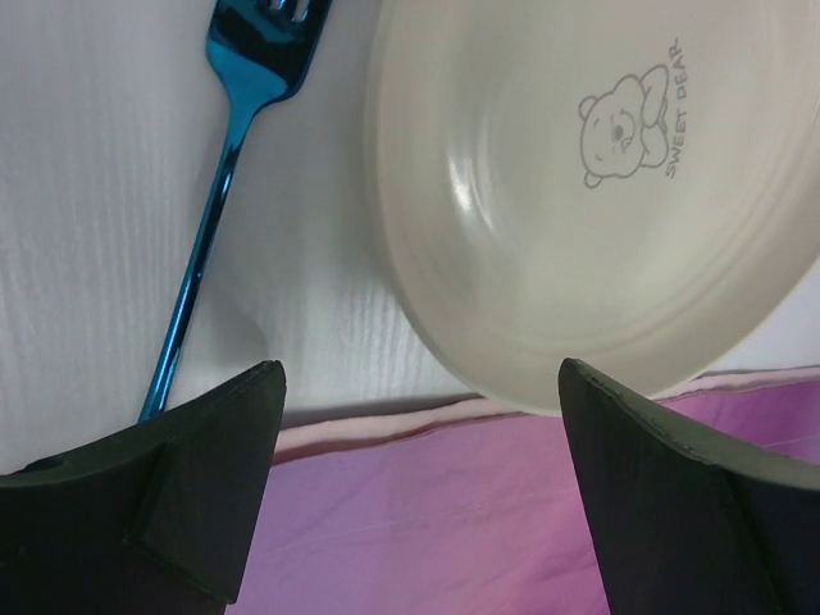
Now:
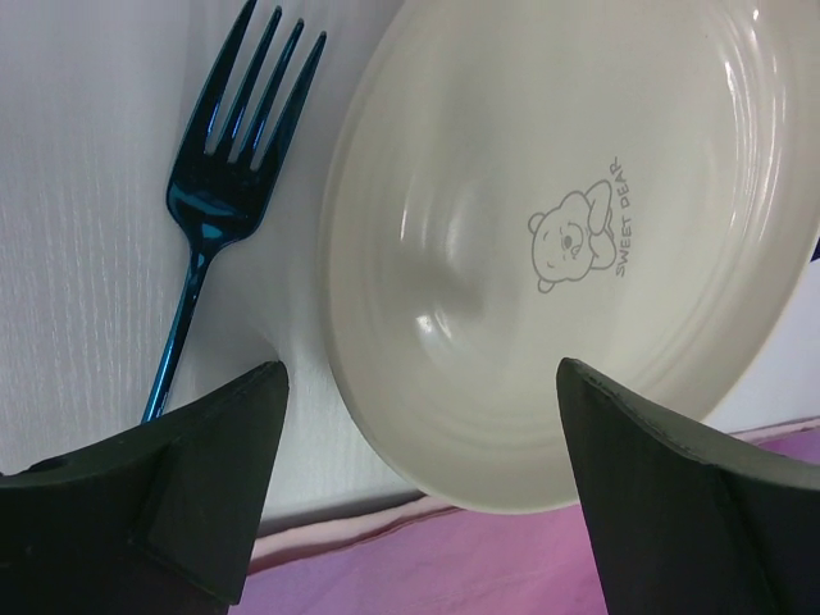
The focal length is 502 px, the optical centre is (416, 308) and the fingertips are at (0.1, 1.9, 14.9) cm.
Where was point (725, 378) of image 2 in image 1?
[770, 297]
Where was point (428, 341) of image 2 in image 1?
[472, 231]
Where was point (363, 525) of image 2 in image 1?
[398, 425]
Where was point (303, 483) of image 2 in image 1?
[341, 375]
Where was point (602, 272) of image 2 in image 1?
[652, 171]
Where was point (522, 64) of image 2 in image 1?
out of view
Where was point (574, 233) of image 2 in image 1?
[626, 123]
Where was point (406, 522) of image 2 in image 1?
[441, 426]
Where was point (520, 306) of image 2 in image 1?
[565, 202]
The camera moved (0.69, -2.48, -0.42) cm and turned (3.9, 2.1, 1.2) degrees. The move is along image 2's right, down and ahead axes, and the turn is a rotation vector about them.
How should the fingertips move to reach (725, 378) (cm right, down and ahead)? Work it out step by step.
Match in image 1: (770, 297)
Lens distortion: small
With the camera's turn undone = (770, 297) rotated by (-3.9, -2.1, -1.2) degrees = (743, 324)
Disparity in y = 324 - 378 = -54 px
Pixels from centre = 324 - 308 = 16 px
Depth = (focal length * move down - pixels from centre * move ahead) / disparity = (502 * (-2.48) - 16 * (-0.42)) / (-54) = (-1244.96 - (-6.72)) / (-54) = -1238.24 / (-54) = 22.9 cm
Right of the camera ≈ 14.3 cm
Down from the camera ≈ 3.2 cm
From the fingertips = (right, down, depth) - fingertips = (14.3, 3.2, 22.9) - (0.1, 1.9, 14.9) = (14.2, 1.3, 8.0) cm
Between the fingers? no
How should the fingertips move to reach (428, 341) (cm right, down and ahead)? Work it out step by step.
Match in image 1: (472, 231)
Lens distortion: small
With the camera's turn undone = (472, 231) rotated by (-3.9, -2.1, -1.2) degrees = (452, 265)
Disparity in y = 265 - 341 = -76 px
Pixels from centre = 265 - 308 = -43 px
Depth = (focal length * move down - pixels from centre * move ahead) / disparity = (502 * (-2.48) - (-43) * (-0.42)) / (-76) = (-1244.96 - 18.06) / (-76) = -1263.02 / (-76) = 16.6 cm
Right of the camera = (x - centre x) * depth / focal length = (428 - 416) * 16.6 / 502 = 0.4 cm
Down from the camera = (y - centre y) * depth / focal length = (341 - 308) * 16.6 / 502 = 1.1 cm
From the fingertips = (right, down, depth) - fingertips = (0.4, 1.1, 16.6) - (0.1, 1.9, 14.9) = (0.3, -0.8, 1.7) cm
Between the fingers? no
